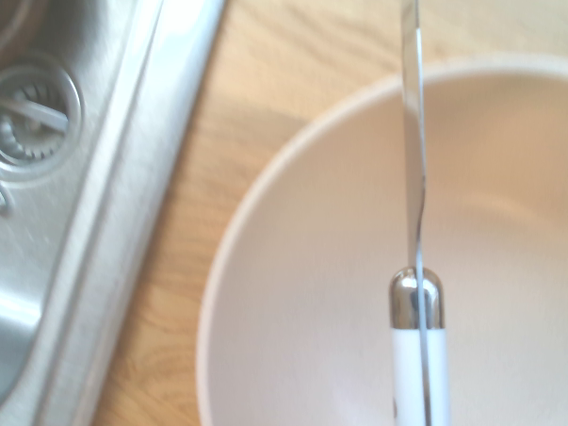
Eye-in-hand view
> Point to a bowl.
[310, 312]
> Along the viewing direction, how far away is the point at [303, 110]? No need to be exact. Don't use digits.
Two hundred sixty-eight millimetres
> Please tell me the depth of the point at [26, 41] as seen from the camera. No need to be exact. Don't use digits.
Five hundred millimetres
